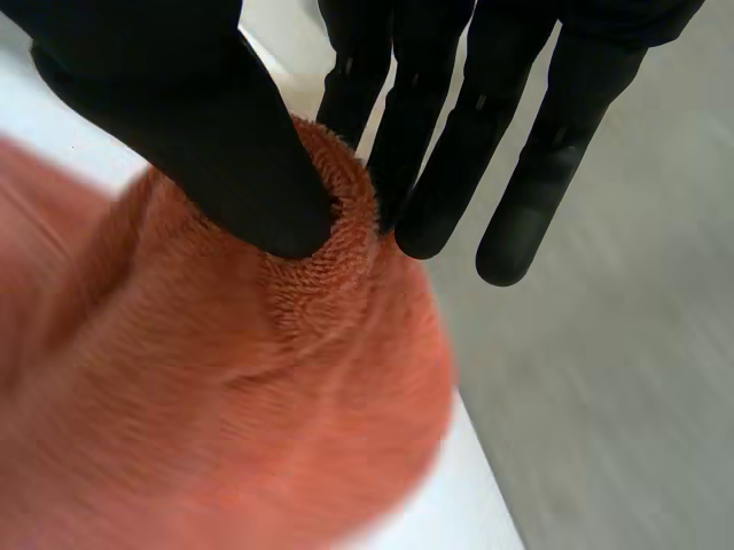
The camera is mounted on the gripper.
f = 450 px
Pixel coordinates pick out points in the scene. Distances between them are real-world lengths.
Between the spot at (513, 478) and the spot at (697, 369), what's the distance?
28cm.

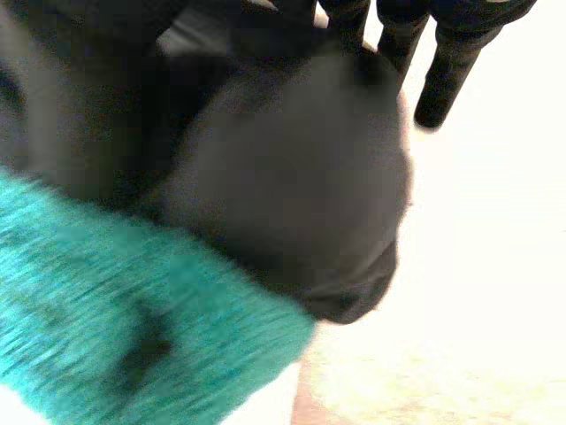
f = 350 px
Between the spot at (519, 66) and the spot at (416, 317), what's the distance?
38cm.

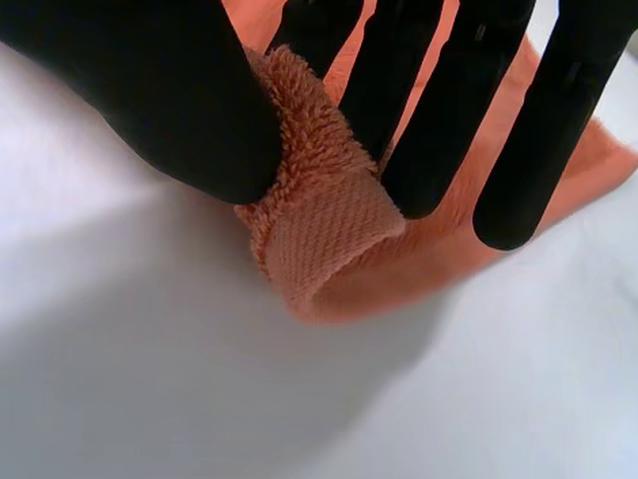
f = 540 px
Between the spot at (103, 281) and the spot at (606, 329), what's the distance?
19cm.

